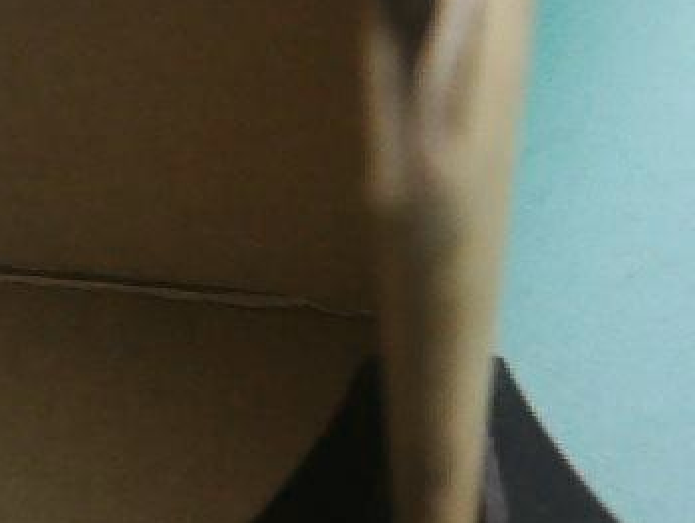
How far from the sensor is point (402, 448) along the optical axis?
0.318ft

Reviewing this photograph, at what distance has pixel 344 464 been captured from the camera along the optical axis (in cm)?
9.4

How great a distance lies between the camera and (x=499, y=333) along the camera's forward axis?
0.760 ft

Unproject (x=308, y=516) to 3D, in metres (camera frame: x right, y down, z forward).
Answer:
(-0.003, 0.021, 0.085)

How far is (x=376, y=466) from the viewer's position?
0.093 meters

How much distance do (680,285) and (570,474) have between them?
157mm

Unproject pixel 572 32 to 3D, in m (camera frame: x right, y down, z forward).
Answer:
(0.065, -0.066, 0.275)

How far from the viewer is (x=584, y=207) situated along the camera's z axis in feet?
0.810

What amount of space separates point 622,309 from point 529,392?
1.25 inches

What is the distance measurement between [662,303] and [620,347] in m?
0.016

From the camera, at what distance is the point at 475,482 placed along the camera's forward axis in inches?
3.59

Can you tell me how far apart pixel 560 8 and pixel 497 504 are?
0.220 metres

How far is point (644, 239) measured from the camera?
0.242 meters

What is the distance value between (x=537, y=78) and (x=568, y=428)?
9.9 cm

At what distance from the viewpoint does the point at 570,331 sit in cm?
23.2

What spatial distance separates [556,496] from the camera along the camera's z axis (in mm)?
88

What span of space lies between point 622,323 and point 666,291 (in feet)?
0.047

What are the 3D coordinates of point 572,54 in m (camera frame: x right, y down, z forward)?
(0.064, -0.058, 0.271)
